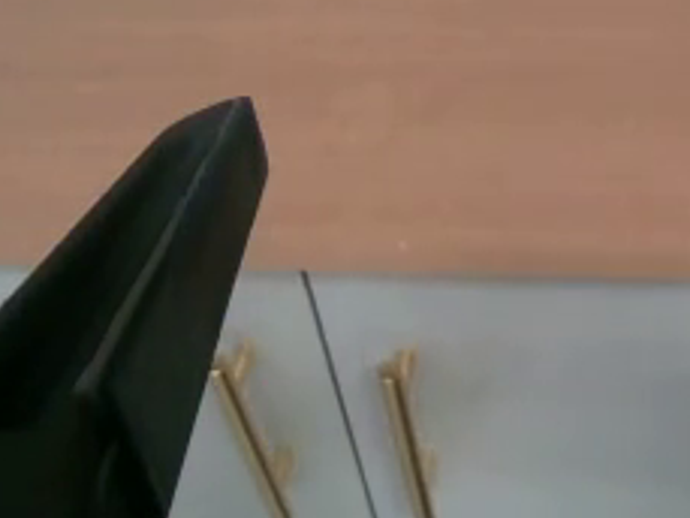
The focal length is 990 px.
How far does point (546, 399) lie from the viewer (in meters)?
0.48

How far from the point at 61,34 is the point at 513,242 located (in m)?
0.29

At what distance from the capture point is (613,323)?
0.42 meters

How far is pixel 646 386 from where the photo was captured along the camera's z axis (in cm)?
45.8

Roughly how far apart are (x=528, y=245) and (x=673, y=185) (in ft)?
0.23

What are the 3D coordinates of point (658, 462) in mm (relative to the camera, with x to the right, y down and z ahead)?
(166, 109, 516)

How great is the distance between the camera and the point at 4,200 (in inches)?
18.49

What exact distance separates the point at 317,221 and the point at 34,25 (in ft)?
0.76

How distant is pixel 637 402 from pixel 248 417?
0.627 ft

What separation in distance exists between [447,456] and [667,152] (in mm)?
212

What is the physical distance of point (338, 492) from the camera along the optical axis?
588 millimetres

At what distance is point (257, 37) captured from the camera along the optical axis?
52.6cm

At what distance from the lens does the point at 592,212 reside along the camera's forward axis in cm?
40.3

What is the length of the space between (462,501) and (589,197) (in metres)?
0.24

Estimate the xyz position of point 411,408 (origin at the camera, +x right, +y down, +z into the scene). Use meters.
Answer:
(0.033, 0.072, 0.492)

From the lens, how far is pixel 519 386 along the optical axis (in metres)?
0.47

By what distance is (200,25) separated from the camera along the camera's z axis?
54.0 centimetres

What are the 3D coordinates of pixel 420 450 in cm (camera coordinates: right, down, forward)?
(4.0, 9.8, 52.2)
